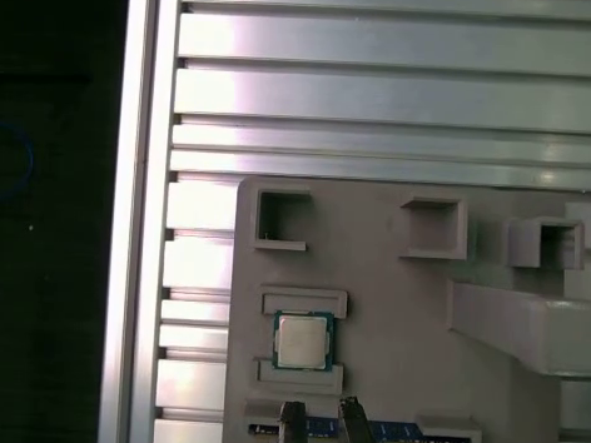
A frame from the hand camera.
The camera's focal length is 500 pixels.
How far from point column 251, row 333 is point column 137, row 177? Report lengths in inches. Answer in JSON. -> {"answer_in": 5.2}
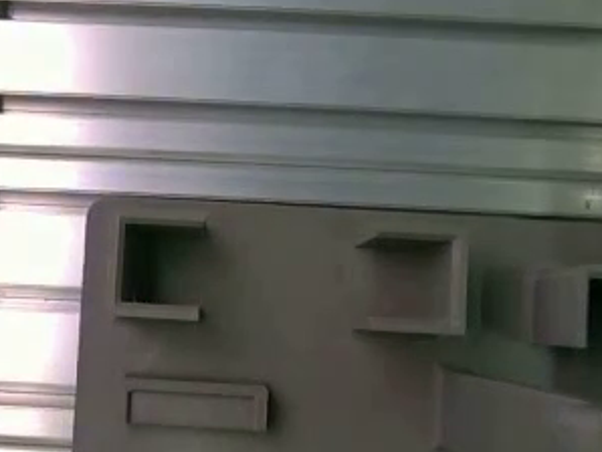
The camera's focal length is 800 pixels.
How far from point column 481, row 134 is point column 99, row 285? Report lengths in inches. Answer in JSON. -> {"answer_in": 6.7}
